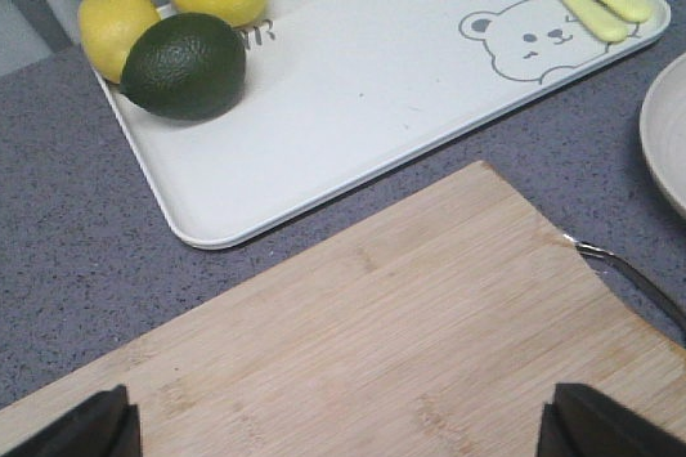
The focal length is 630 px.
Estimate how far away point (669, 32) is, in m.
0.448
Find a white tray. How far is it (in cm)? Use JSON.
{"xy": [359, 84], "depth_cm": 45.9}
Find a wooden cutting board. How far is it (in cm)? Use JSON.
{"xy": [343, 408], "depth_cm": 30.3}
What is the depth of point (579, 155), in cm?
39.6
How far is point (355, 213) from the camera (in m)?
0.394
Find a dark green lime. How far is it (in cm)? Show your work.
Pixel: (183, 74)
Endpoints: (129, 54), (243, 77)
Size in the image = sqrt((243 - 129)^2 + (77 - 54)^2) = 116 px
Actual size ≈ 7.5 cm
Distance from the camera = focal length * actual size / size in the image = 630 * 7.5 / 116 = 40.7 cm
